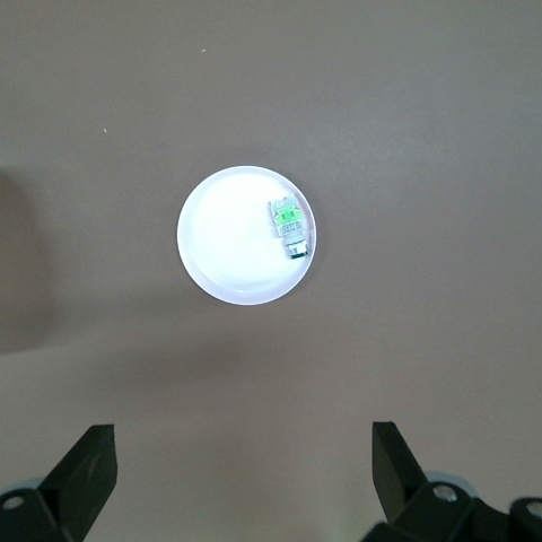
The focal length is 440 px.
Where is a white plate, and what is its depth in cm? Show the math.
Pixel: (233, 253)
Endpoints: (177, 235), (315, 235)
Size in pixels = 315 - 177 = 138 px
Real size ≈ 18.4 cm
Distance = focal length * real size / size in pixels = 440 * 18.4 / 138 = 58.7 cm
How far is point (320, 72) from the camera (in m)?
0.56
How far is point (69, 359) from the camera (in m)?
0.62
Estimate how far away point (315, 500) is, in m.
0.65
